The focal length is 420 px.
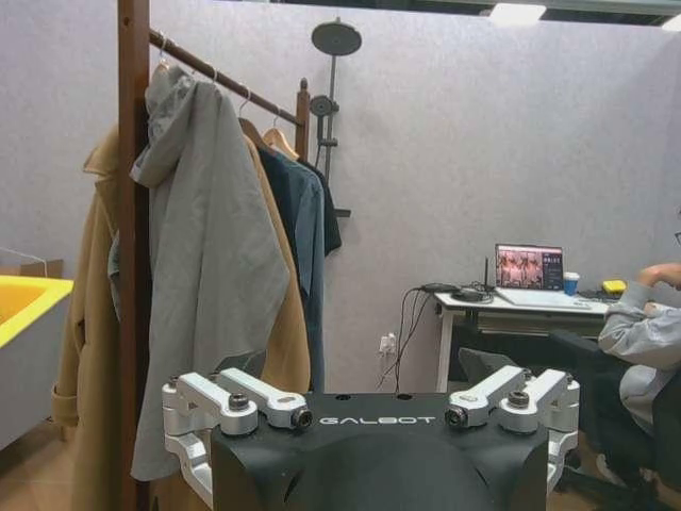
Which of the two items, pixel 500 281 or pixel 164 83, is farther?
pixel 500 281

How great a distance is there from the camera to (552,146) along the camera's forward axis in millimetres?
2256

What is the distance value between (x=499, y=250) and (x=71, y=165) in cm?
236.5

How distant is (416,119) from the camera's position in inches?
88.34

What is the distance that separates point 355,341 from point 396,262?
49.8 cm

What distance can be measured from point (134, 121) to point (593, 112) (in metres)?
2.35

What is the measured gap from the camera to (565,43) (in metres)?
2.20

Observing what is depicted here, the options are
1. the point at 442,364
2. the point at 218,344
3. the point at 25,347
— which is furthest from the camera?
the point at 442,364

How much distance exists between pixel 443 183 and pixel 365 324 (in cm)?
88.3

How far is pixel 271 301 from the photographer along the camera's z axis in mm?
684

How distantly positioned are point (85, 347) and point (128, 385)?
18.1 centimetres

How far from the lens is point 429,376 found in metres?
2.34

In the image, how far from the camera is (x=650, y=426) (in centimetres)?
127.7

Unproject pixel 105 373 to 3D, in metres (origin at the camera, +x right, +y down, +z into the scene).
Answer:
(-0.503, 0.237, 0.883)

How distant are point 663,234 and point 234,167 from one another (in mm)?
2473

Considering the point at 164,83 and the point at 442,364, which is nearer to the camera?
the point at 164,83

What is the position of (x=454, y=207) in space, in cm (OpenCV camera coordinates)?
(61.2, -29.6, 229.0)

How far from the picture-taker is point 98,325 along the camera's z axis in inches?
34.25

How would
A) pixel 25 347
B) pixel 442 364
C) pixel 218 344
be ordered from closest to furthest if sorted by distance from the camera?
pixel 218 344
pixel 25 347
pixel 442 364

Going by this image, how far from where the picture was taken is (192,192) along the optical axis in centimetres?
66.9

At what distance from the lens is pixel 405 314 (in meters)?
2.33

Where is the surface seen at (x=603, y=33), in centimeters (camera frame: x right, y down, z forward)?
(137.7, -120.2, 219.5)

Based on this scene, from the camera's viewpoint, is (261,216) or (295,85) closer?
(261,216)
